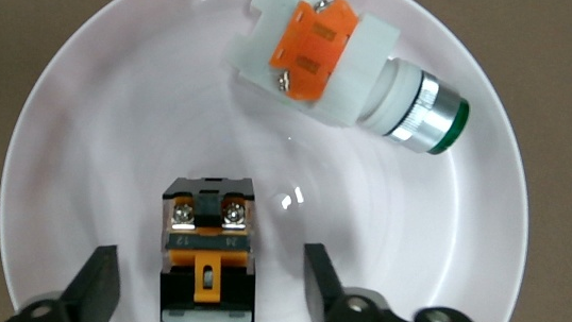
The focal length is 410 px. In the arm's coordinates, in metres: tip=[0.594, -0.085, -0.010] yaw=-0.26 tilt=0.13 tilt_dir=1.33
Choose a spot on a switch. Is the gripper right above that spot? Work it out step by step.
Switch: at (208, 253)
Spot straight below the gripper: (210, 259)
Offset right in the image ≈ 0.002 m
Offset up in the image ≈ 0.015 m
Image right, in the arm's axes = (cos(yaw), sin(yaw)) = (cos(-0.26), sin(-0.26)) = (0.966, -0.257)
Image up, in the arm's axes = (-sin(yaw), cos(yaw)) = (0.257, 0.966)
Move = offset right × image right + offset up × image up = 0.002 × (0.966, -0.257) + 0.015 × (0.257, 0.966) = (0.006, 0.014) m
Target = tip + move = (0.594, -0.085) + (0.006, 0.014) = (0.600, -0.071) m
Distance to move = √(0.006² + 0.014²) = 0.015 m
Lined up (within 0.02 m)? 0.015 < 0.02, so yes
